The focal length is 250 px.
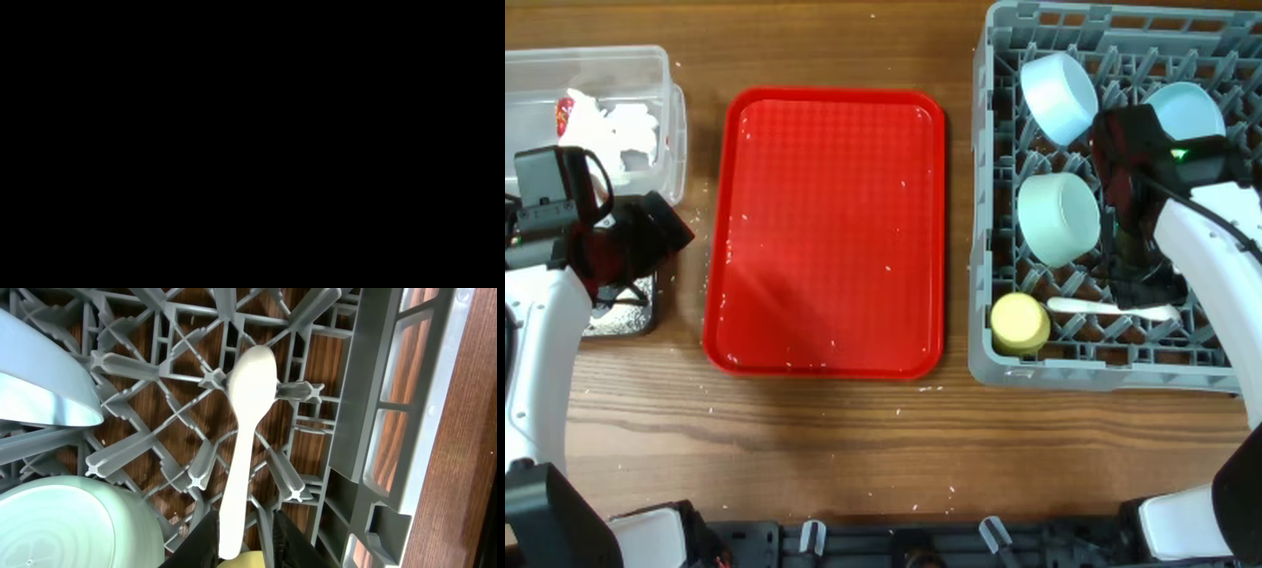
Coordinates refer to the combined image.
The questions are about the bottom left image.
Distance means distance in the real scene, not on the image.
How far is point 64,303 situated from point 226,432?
0.159 m

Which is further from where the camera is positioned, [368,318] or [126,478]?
[126,478]

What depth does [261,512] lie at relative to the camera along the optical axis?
208 mm

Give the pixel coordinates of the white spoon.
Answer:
(249,436)

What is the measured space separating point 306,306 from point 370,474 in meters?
0.115

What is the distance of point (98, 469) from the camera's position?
126 mm

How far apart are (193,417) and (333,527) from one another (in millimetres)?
144

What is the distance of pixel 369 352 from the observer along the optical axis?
0.547 ft

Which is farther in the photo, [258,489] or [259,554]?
[258,489]

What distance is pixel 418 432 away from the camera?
0.119 meters

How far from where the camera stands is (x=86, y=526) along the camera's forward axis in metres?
0.140

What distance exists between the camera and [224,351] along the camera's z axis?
0.640 feet

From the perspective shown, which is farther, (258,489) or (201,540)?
(258,489)

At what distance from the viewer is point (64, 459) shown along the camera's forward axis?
20.9 cm

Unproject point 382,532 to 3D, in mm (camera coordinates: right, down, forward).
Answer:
(80, 62, 147)

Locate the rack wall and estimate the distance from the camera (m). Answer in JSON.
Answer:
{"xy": [372, 444], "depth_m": 0.163}

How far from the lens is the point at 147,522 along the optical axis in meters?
0.168

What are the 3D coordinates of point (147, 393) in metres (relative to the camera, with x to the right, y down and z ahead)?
(-0.081, -0.028, 0.208)

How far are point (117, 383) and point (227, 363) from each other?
0.299ft
